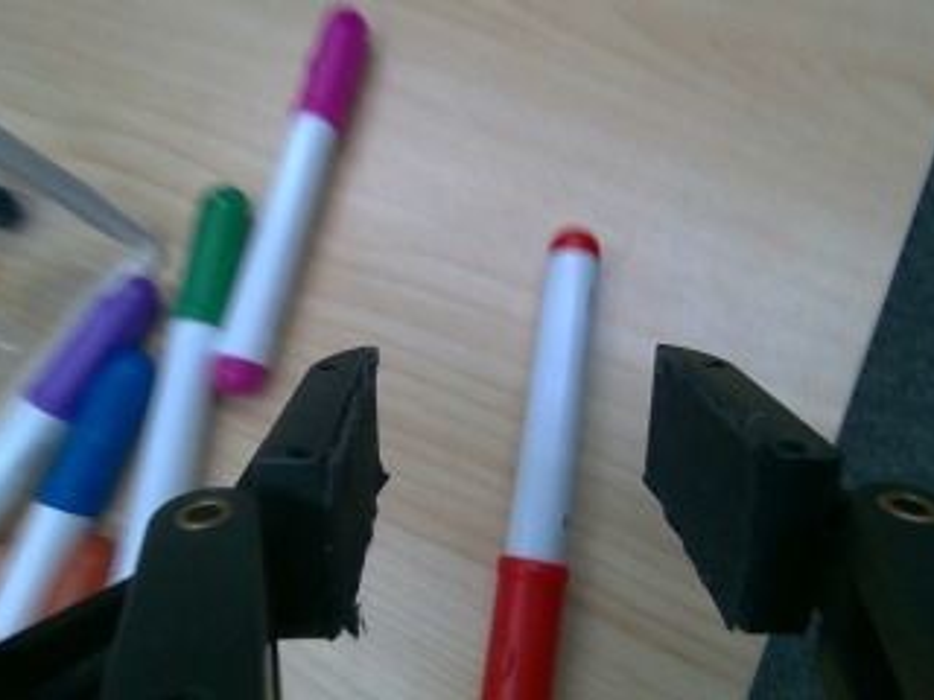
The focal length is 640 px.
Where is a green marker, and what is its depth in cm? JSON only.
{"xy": [170, 444], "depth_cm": 17.3}
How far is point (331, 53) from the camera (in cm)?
20.7
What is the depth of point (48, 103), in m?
0.24
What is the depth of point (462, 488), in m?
0.17
